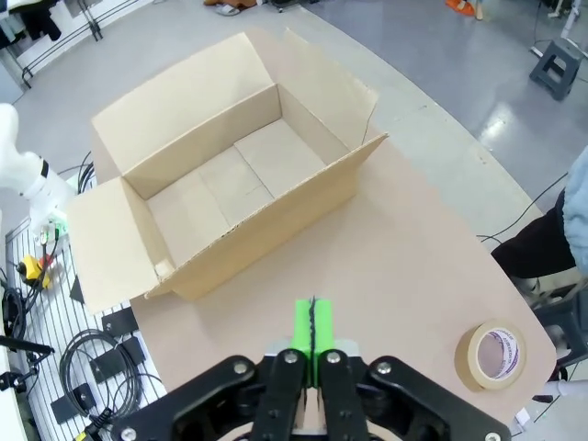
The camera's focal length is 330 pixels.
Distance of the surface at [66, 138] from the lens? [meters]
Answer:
2.059 meters
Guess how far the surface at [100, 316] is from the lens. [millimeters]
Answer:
691 millimeters
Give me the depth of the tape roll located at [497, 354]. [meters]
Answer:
0.442 meters
